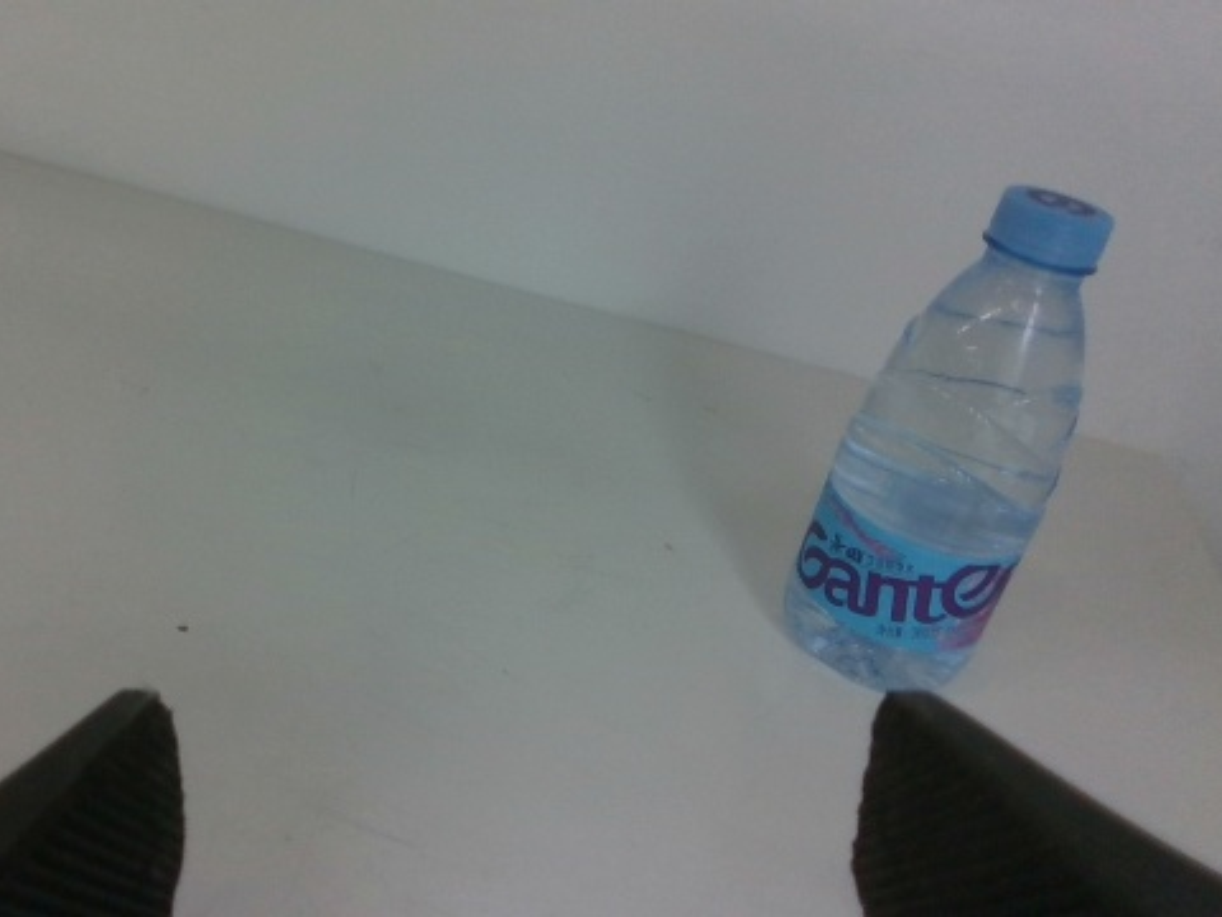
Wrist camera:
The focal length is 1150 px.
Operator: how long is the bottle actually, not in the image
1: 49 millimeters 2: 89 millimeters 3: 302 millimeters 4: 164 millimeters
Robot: 4
